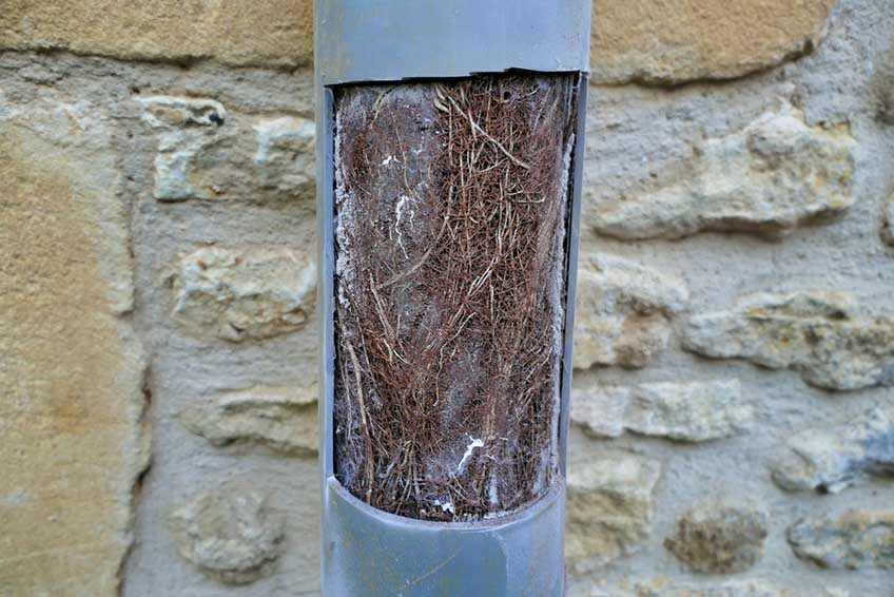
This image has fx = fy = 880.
Ranking the spot at pixel (170, 438) and the spot at pixel (490, 121) by distance from the camera, which comes out farther? Answer in a sentence. -> Of the spot at pixel (170, 438) and the spot at pixel (490, 121), the one sitting further away is the spot at pixel (170, 438).
Out of the spot at pixel (338, 269) and the weathered stone at (742, 185), which one is the farther away? Answer in a sentence. -> Of the spot at pixel (338, 269) and the weathered stone at (742, 185), the more remote from the camera is the weathered stone at (742, 185).
Along the viewing direction, how far away is the spot at pixel (245, 69)? Answer in a sentence. -> Measured from the camera, the spot at pixel (245, 69) is 0.383m away.
How distant is the weathered stone at (742, 185) from the spot at pixel (490, 121)? Answer in a sentence. -> The vector from the spot at pixel (490, 121) to the weathered stone at (742, 185) has a length of 0.168m.
How long would a straight line from the spot at pixel (245, 69) to the spot at pixel (170, 438) be? Answer in a sentence. -> The distance separating the spot at pixel (245, 69) and the spot at pixel (170, 438) is roughly 0.175m.
